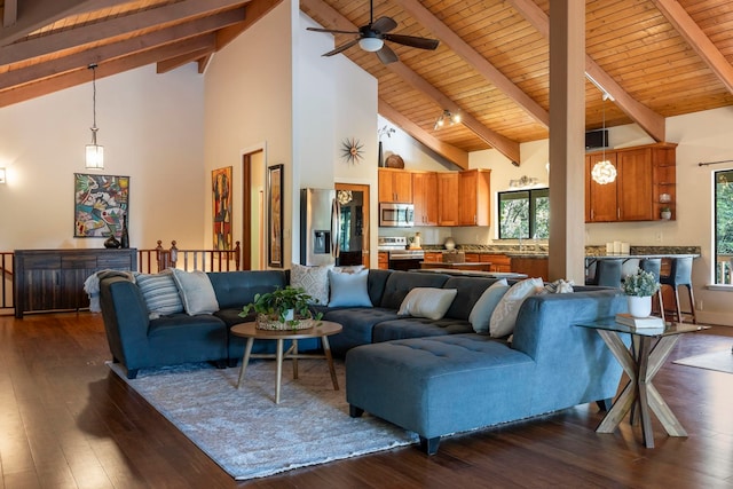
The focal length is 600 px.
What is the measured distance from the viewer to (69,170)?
31.6 ft

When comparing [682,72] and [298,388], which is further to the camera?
[682,72]

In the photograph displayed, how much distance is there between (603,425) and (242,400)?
2302 millimetres

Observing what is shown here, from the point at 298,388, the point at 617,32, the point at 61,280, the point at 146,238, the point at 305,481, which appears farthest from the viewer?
the point at 146,238

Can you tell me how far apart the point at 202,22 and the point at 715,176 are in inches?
295

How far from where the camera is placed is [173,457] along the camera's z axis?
3.03m

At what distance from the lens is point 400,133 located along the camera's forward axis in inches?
445

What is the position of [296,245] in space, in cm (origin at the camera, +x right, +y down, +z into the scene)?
(-92, 1, 778)

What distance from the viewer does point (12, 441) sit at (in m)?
3.26

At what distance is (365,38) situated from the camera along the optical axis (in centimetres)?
552

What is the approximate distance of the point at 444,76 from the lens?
934 cm

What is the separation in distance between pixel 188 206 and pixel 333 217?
12.4 feet

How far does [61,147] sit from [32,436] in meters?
7.40

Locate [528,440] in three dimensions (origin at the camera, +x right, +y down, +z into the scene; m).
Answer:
(0.91, 1.10, 3.33)

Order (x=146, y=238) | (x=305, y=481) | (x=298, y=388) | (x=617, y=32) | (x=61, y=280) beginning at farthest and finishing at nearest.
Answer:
(x=146, y=238)
(x=61, y=280)
(x=617, y=32)
(x=298, y=388)
(x=305, y=481)

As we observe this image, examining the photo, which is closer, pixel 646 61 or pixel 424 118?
pixel 646 61

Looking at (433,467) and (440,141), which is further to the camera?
(440,141)

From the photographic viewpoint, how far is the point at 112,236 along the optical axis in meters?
9.07

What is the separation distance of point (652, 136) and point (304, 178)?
16.5 feet

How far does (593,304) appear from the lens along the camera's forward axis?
3799mm

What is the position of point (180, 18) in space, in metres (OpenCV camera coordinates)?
(-2.17, -2.63, 6.95)

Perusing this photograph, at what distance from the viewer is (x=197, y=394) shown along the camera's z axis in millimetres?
4223

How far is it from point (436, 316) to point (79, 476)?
288 centimetres
